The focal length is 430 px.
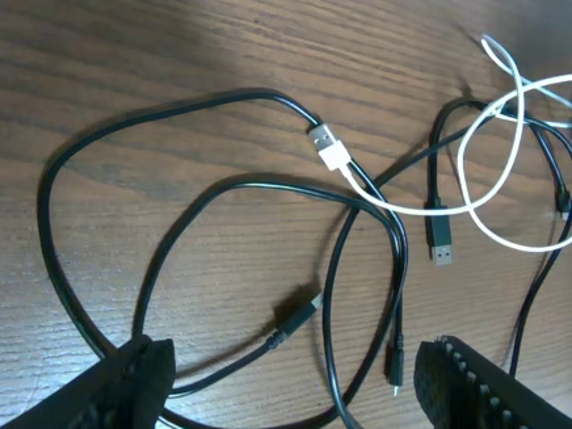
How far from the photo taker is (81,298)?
19.0 centimetres

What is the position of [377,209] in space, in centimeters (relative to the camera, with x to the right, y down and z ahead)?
(5.7, -0.3, 26.4)

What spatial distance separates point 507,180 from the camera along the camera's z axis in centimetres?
33.4

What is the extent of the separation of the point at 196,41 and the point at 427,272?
20.5 centimetres

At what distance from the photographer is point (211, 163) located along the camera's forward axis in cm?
21.9

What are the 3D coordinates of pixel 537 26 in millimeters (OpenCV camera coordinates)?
(217, -162, 357)

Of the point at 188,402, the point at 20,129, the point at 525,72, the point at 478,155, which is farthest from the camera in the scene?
the point at 525,72

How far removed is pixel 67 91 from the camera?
0.617 ft

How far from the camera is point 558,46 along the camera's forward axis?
37.2 cm

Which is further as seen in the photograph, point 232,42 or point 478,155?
point 478,155

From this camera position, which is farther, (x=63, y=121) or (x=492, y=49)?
(x=492, y=49)

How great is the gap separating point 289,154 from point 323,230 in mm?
49

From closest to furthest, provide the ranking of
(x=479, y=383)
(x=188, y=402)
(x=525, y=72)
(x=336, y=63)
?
(x=479, y=383) → (x=188, y=402) → (x=336, y=63) → (x=525, y=72)

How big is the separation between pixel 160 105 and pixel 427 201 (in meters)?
0.18

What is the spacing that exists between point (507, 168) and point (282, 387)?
21.9 cm

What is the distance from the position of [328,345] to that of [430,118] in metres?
0.17

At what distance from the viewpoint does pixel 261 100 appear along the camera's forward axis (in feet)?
0.76

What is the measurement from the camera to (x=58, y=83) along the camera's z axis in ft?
0.61

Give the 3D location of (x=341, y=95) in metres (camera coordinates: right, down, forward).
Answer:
(0.034, -0.073, 0.258)

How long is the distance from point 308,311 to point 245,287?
0.04 m

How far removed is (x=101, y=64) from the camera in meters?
0.20

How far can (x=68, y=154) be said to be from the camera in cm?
18.6

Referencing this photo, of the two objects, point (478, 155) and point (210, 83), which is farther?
point (478, 155)
